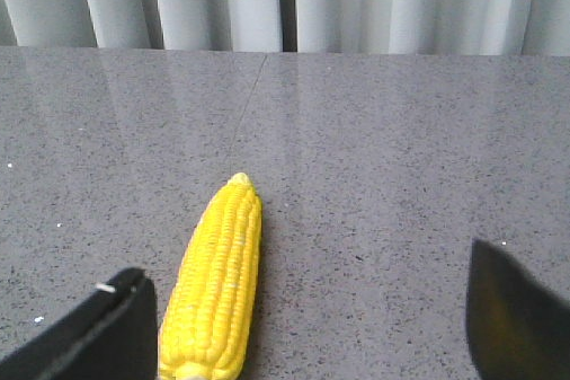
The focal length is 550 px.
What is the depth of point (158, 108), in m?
0.588
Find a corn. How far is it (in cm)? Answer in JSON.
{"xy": [206, 325], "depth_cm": 28.9}
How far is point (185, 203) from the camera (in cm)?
45.2
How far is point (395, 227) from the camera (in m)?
0.422
